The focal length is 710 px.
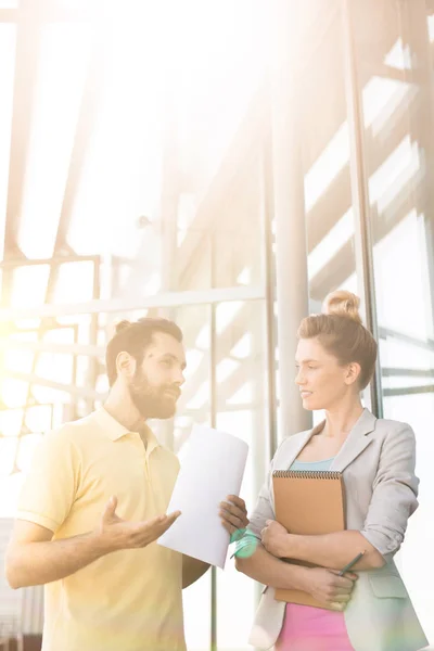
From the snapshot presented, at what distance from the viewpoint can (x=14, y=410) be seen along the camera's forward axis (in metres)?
7.00

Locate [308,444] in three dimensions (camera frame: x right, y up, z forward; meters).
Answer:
(0.28, -0.36, 2.17)

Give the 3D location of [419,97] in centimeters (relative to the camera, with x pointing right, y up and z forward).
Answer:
(85, 96, 300)

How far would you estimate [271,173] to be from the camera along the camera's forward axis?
4945 mm

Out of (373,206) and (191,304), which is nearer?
(373,206)

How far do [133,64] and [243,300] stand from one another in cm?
218

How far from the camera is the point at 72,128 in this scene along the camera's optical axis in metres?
6.20

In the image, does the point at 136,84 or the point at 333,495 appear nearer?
the point at 333,495

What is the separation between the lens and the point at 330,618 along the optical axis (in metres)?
1.89

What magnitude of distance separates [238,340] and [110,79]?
233 centimetres

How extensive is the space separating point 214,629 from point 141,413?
9.54 ft

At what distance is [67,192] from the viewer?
720 centimetres

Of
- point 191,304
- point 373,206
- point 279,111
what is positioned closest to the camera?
point 373,206

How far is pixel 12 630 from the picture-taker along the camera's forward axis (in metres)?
6.24

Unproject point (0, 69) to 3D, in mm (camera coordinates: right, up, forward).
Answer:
(-1646, 1943, 5406)

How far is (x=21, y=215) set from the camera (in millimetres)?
7535

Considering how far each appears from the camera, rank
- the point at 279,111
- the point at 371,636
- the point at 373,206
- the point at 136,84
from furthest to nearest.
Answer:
the point at 136,84 > the point at 279,111 > the point at 373,206 > the point at 371,636

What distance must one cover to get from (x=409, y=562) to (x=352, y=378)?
100 cm

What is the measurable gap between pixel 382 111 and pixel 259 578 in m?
2.23

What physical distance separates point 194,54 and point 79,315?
218 centimetres

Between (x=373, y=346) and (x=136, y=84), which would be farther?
(x=136, y=84)

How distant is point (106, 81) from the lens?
18.4 ft

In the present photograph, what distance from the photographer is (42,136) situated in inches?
248
